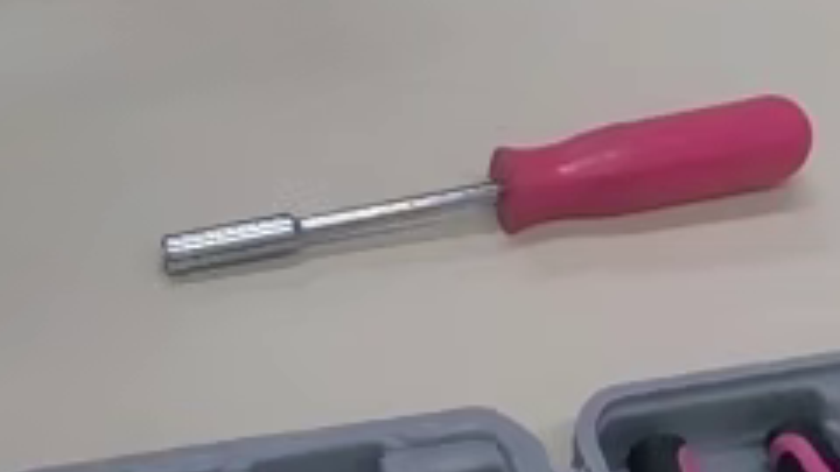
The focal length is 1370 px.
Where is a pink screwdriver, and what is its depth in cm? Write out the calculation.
Position in the image: (750, 141)
Endpoints: (161, 256), (811, 133)
Span in the image = √((811 − 161)² + (256 − 133)²) = 662 px
Physical span ≈ 16.9 cm
Distance = focal length × physical span / span in the image = 1370 × 16.9 / 662 = 35.0 cm
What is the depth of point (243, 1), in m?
0.40
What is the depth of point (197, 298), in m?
0.34
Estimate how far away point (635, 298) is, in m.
0.34
